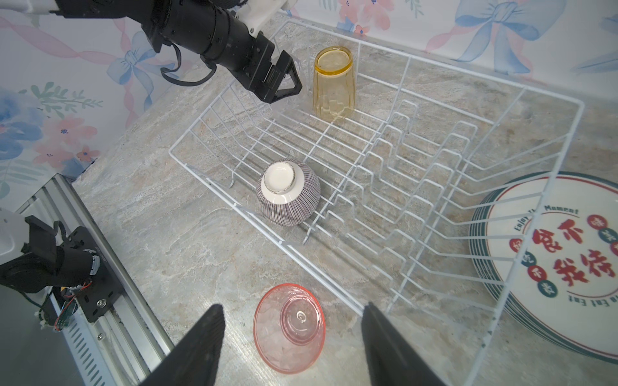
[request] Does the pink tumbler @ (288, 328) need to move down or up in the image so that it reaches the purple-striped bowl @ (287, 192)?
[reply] up
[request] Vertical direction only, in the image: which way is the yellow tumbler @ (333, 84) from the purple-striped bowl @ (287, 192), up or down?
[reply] up
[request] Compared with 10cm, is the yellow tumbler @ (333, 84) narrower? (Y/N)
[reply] Y
